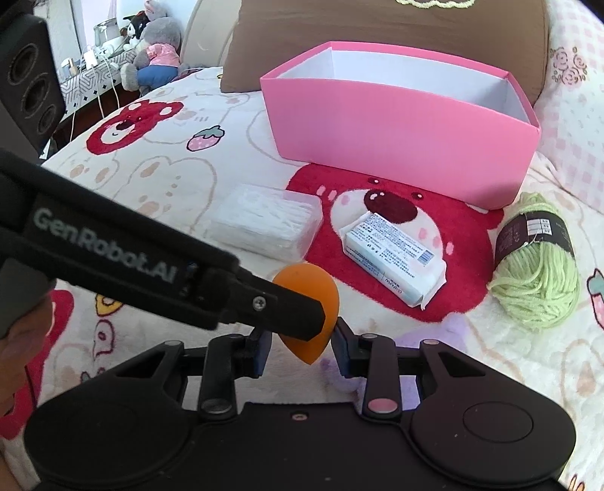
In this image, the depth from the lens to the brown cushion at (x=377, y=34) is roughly 0.328m.
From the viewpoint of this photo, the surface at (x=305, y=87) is 0.237m away.
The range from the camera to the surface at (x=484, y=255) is 0.217m.
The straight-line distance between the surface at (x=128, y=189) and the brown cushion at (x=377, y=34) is 0.452m.
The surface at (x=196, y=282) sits 0.064m from the camera.
